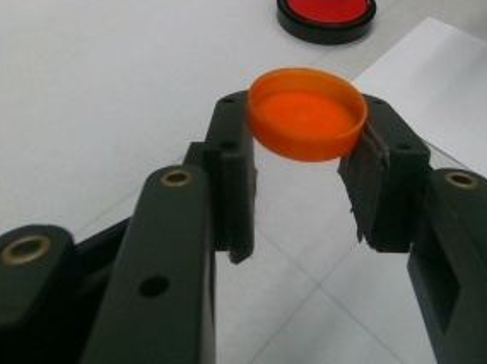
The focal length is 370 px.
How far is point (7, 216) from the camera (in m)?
0.168
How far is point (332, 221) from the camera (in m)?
0.173
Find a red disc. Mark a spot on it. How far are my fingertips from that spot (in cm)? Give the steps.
Where the fingertips would meet: at (289, 143), depth ≈ 10.8 cm
Red disc: at (325, 0), depth ≈ 25.7 cm
Ahead = object depth - fingertip depth = 25.7 - 10.8 = 14.9 cm
Right of the fingertips ≈ 3.1 cm
Down from the fingertips ≈ -10.5 cm
Total distance = √(ahead² + right² + down²) = √(14.9² + 3.1² + (-10.5)²) = 18.5 cm
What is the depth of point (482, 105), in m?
0.219
